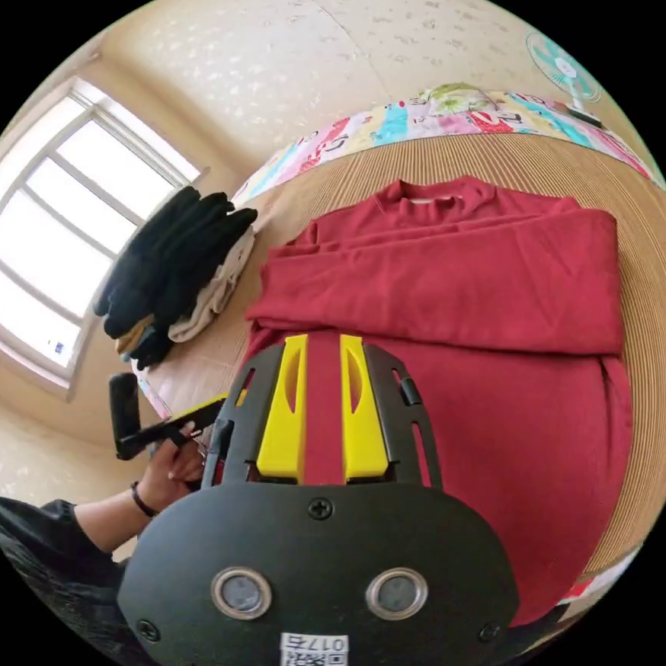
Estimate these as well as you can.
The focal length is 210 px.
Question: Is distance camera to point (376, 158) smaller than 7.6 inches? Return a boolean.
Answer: false

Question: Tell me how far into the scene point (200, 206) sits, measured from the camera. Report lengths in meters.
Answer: Point (200, 206) sits about 0.402 meters away.

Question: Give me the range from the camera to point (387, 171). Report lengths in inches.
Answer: 15.3 inches or so.

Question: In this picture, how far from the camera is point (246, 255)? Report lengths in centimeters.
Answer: That's 48.8 centimeters.

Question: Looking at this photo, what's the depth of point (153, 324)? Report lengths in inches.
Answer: Point (153, 324) sits about 16.4 inches away.

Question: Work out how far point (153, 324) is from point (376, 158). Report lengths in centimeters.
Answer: About 70.2 centimeters.

